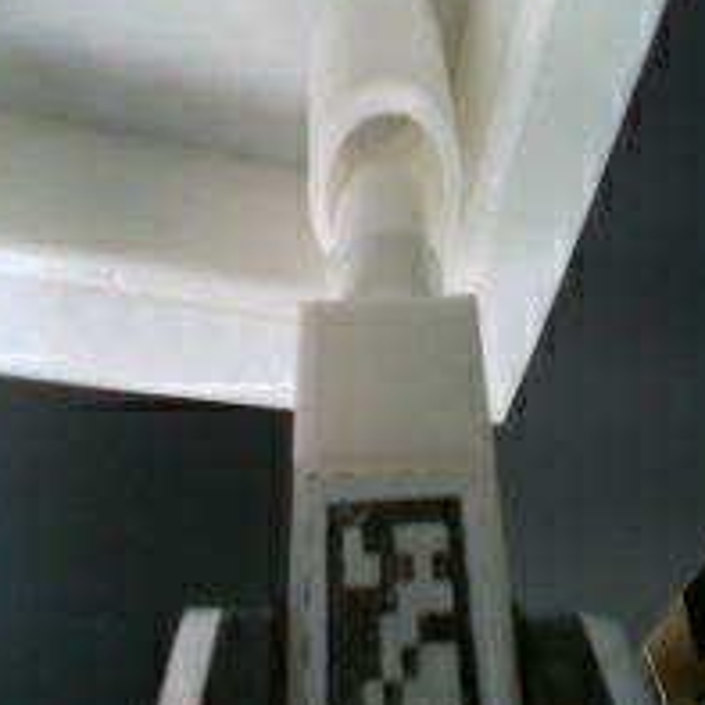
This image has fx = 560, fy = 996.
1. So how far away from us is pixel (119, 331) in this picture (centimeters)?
13.9 centimeters.
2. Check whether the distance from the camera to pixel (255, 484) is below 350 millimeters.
Yes.
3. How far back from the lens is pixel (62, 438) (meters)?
0.203 meters.
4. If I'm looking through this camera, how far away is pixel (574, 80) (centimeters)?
11.1 centimeters.
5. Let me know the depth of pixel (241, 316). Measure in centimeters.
13.9 centimeters.
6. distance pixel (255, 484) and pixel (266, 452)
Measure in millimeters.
13 millimeters.
